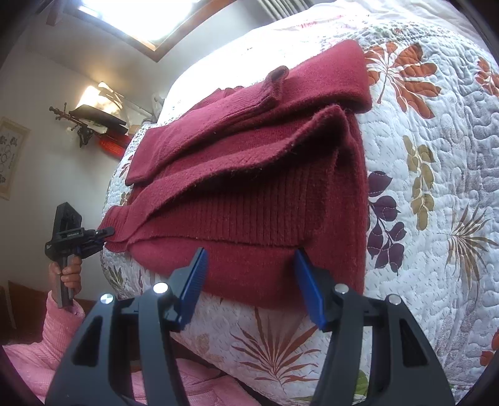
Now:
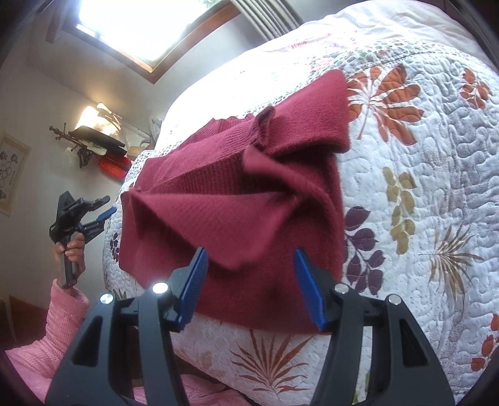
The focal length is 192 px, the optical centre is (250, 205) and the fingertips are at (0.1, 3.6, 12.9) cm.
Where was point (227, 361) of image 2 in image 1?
[227, 345]
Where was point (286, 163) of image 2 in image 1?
[302, 119]
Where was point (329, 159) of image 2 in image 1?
[350, 117]
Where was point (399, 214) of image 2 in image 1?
[419, 187]
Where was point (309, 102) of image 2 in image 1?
[325, 63]
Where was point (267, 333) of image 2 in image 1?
[275, 313]
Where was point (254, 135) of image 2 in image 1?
[267, 90]
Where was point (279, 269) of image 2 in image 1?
[293, 243]
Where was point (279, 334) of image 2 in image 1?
[289, 314]
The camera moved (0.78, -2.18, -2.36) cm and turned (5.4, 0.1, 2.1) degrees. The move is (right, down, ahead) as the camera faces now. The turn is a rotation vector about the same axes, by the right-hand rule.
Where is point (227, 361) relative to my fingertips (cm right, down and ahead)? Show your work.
In image 1: (227, 345)
Lens distortion: too large to triangulate
Estimated depth: about 16.9 cm
Right of the camera: about -2.7 cm
Down from the camera: about 18.3 cm
From the fingertips = (right, down, depth) - fingertips = (-2.7, 18.3, 16.9) - (0.1, 3.6, 12.9) = (-2.8, 14.7, 4.0) cm
Is that point where the fingertips would close? no
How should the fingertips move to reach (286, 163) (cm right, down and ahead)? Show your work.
In image 1: (302, 119)
Lens distortion: too large to triangulate
Estimated depth: about 18.3 cm
Right of the camera = (x - centre x) * depth / focal length = (286 - 250) * 18.3 / 192 = 3.4 cm
Down from the camera = (y - centre y) * depth / focal length = (163 - 205) * 18.3 / 192 = -4.0 cm
From the fingertips = (right, down, depth) - fingertips = (3.4, -4.0, 18.3) - (0.1, 3.6, 12.9) = (3.3, -7.6, 5.4) cm
Is that point where the fingertips would close? no
